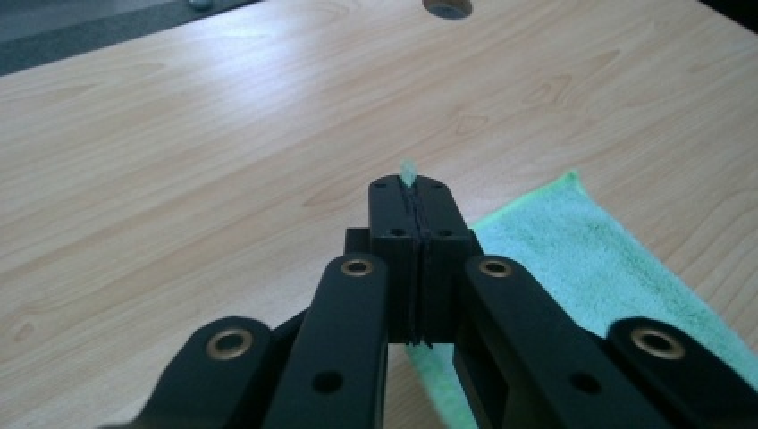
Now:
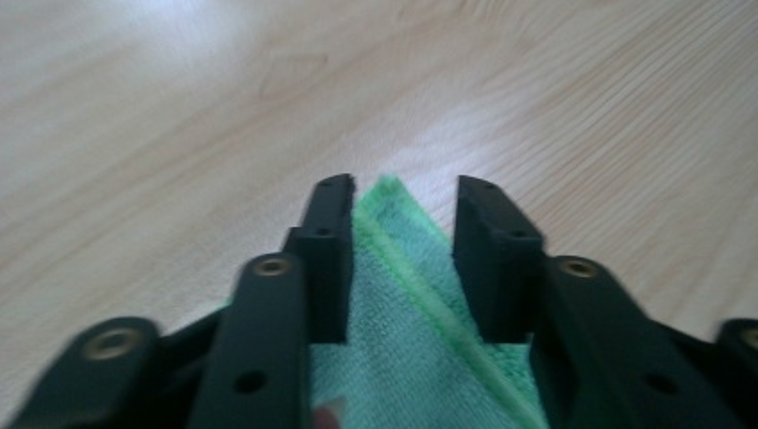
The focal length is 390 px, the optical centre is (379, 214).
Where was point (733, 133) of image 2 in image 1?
[705, 178]
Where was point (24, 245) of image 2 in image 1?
[357, 184]
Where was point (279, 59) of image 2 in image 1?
[464, 116]
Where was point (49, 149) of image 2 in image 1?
[361, 144]
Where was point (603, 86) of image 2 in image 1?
[632, 147]
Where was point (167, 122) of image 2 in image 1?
[413, 139]
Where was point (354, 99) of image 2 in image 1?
[503, 139]
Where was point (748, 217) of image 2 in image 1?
[710, 218]
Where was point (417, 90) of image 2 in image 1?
[534, 138]
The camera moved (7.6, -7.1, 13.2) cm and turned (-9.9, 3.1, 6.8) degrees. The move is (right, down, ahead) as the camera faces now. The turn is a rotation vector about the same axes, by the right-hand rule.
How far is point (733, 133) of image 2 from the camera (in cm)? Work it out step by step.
Match in image 1: (705, 178)
Lens distortion: small
With the camera's turn undone = (705, 178) rotated by (9.9, -3.1, -6.8) degrees = (672, 74)
Shift in x = 672 - 733 = -61 px
Pixels from centre = 672 - 379 = 293 px
Depth = (focal length * move right - pixels from centre * move ahead) / shift = (390 * 7.6 - 293 * 13.2) / (-61) = (2964 - 3867.6) / (-61) = -903.6 / (-61) = 14.8 cm
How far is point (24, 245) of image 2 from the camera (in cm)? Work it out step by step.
Match in image 1: (357, 184)
Lens distortion: small
With the camera's turn undone = (357, 184) rotated by (9.9, -3.1, -6.8) degrees = (327, 119)
Shift in x = 327 - 24 = 303 px
Pixels from centre = 327 - 379 = -52 px
Depth = (focal length * move right - pixels from centre * move ahead) / shift = (390 * 7.6 - (-52) * 13.2) / 303 = (2964 - (-686.4)) / 303 = 3650.4 / 303 = 12.0 cm
